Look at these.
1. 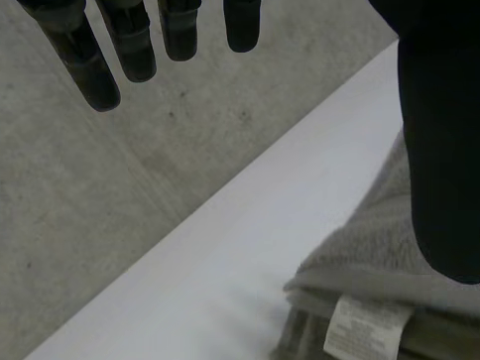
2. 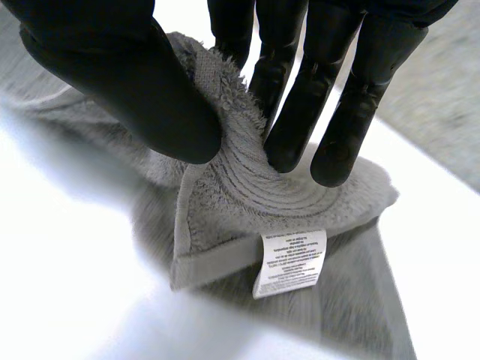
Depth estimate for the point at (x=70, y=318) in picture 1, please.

588 mm

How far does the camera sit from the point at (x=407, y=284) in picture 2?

334 mm

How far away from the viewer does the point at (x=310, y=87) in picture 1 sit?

785 mm

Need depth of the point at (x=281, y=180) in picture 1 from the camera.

579 mm

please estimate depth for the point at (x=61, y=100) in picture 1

583 mm

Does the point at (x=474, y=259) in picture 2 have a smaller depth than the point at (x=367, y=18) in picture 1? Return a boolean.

True

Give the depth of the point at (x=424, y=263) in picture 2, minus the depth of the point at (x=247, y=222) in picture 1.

-168 mm

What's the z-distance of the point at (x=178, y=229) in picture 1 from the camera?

643 mm

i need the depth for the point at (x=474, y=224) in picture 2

425 mm

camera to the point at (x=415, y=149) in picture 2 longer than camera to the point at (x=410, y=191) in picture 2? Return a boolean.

True

